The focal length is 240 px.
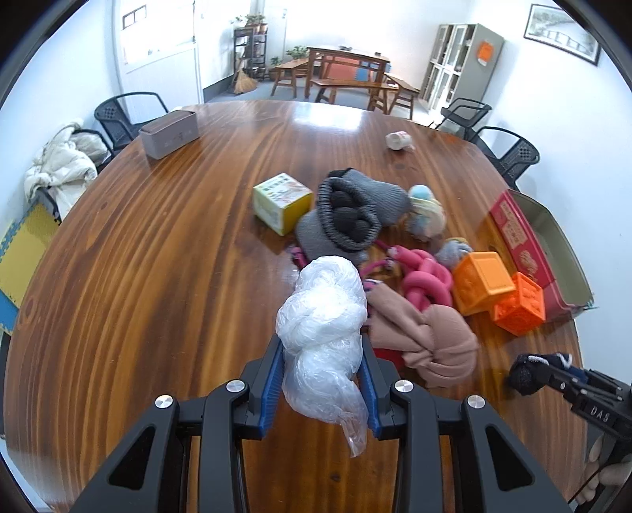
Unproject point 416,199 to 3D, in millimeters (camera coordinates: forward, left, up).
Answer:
(264, -115, 93)

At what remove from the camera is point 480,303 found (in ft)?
0.72

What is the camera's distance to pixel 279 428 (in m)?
0.17

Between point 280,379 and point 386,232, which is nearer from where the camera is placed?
point 280,379

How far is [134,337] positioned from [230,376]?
0.11 metres

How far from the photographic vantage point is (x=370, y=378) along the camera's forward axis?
8.1cm

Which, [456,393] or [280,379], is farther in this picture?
[456,393]

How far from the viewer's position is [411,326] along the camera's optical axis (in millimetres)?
169

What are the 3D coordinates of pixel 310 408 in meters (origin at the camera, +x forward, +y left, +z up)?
(0.090, 0.004, -0.054)

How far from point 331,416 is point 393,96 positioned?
3.79 metres

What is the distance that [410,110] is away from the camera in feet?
8.11

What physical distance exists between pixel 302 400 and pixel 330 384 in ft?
0.05

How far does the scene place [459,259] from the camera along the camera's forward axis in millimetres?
250

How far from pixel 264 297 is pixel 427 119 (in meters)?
3.72

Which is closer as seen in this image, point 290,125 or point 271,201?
point 271,201

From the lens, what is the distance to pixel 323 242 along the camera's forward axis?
0.717 feet

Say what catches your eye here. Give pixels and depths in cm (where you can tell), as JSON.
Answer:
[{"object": "tan cloth", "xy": [419, 336], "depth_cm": 16.6}, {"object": "crumpled clear plastic bag", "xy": [322, 316]}]

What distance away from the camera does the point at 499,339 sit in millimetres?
232
